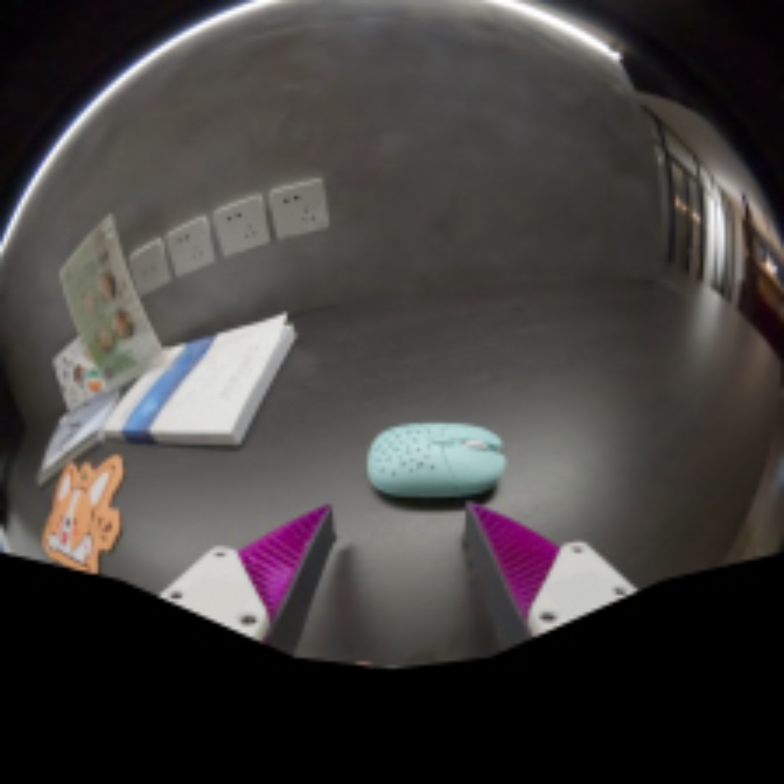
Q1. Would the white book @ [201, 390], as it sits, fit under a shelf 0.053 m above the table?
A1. yes

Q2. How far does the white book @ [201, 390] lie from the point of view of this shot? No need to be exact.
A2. 0.33 m

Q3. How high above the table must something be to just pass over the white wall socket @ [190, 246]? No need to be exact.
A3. 0.23 m

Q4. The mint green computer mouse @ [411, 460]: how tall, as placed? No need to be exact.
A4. 0.03 m

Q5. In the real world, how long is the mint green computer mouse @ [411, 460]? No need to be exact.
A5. 0.10 m

